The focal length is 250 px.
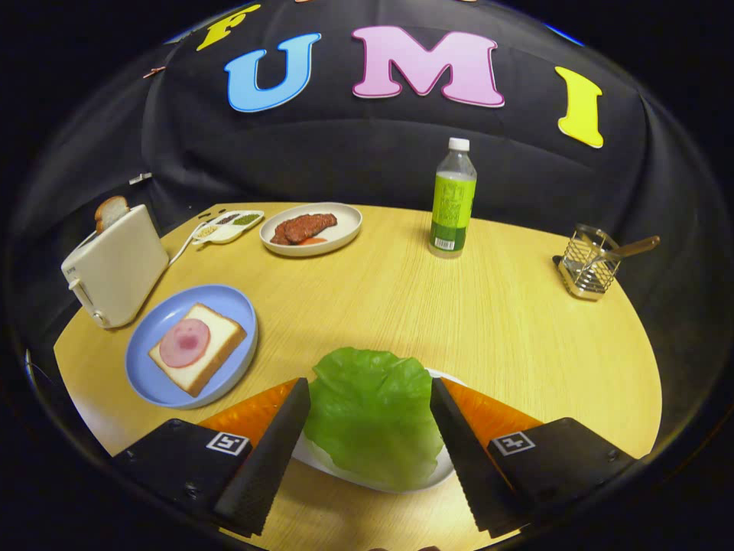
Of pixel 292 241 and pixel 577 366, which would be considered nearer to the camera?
pixel 577 366

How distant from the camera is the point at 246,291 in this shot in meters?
0.34

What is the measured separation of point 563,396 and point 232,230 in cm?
66.1

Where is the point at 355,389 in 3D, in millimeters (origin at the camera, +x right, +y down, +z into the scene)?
(-10, 104, 182)

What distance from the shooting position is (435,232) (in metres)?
0.39

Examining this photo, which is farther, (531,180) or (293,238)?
(531,180)

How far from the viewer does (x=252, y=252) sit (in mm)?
441

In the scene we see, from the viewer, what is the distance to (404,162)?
1.834 feet

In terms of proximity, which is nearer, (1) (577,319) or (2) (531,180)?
(1) (577,319)

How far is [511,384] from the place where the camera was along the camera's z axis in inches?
7.94

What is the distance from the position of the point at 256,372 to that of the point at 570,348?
37.4 cm

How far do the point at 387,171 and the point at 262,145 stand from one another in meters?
0.38

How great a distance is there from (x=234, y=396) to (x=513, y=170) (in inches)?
28.87

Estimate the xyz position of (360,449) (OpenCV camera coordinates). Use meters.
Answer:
(-0.006, 0.143, 0.139)

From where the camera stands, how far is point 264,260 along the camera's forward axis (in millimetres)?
414

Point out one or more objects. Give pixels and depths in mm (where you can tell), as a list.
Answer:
- white plate (339, 233)
- leafy greens (373, 413): 165 mm
- plastic bottle (453, 199): 335 mm
- white toaster (113, 272)
- blue plate (167, 321): 264 mm
- wooden table (492, 321): 278 mm

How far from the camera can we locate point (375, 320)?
0.29 meters

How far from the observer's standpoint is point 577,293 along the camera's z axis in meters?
0.29
